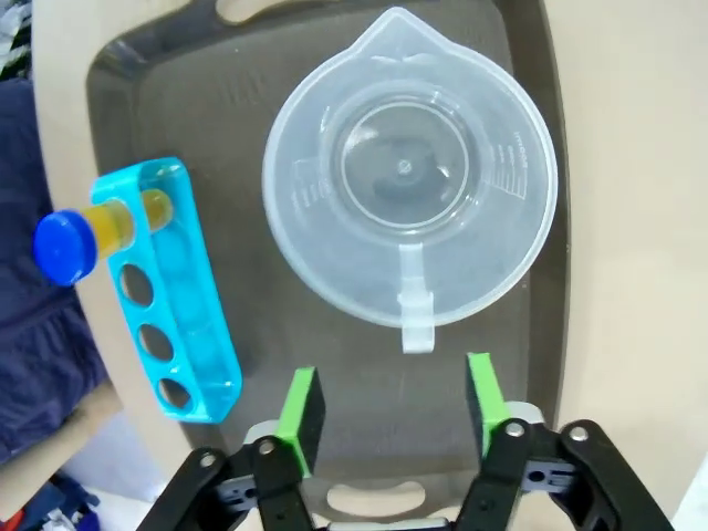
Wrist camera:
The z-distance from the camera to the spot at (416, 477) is 309 millimeters.
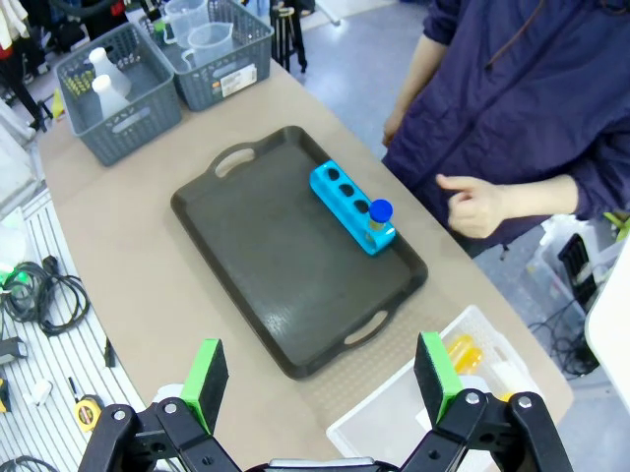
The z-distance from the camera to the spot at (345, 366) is 533 millimeters.
